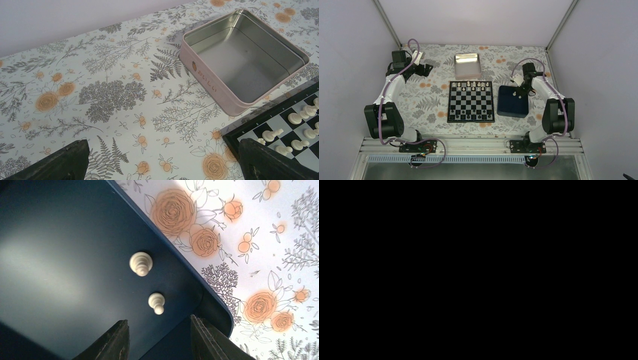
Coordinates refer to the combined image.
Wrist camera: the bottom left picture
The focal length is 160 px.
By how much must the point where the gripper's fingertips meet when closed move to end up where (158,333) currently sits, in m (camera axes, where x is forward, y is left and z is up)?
(0.078, 0.003, -0.033)

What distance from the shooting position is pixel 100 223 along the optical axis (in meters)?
0.135

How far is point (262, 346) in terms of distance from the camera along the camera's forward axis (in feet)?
0.666

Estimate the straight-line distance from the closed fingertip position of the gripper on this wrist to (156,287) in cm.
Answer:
6.6

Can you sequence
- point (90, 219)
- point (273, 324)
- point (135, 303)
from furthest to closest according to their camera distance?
1. point (273, 324)
2. point (135, 303)
3. point (90, 219)

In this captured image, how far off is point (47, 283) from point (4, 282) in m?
0.033

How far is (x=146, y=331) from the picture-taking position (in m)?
0.170

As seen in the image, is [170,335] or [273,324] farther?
[273,324]

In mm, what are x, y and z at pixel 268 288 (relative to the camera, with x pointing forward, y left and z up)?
(181, -122, -19)

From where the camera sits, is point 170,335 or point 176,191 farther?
point 170,335

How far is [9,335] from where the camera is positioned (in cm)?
14.7

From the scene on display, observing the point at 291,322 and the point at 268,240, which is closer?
the point at 268,240

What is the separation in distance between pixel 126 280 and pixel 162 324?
0.203 feet

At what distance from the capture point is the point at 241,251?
0.535 ft

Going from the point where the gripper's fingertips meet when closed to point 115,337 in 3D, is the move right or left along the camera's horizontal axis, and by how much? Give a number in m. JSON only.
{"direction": "left", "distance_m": 0.022}

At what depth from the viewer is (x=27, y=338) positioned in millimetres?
151

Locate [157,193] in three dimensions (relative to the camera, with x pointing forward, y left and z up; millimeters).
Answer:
(136, 2, 66)

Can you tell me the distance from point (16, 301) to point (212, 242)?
0.185 meters

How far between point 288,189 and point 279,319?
0.146 metres

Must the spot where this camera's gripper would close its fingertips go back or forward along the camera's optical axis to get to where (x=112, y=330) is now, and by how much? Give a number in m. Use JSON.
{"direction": "back", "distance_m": 0.018}

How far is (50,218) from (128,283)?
8.3 centimetres

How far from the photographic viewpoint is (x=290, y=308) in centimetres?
19.4

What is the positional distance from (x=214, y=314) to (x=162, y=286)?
0.179ft

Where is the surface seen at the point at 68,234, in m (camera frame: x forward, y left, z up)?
(0.133, 0.076, 0.031)

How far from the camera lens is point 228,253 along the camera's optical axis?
0.530ft

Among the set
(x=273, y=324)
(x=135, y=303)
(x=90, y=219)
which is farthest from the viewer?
(x=273, y=324)

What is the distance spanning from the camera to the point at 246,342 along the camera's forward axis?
0.648 ft
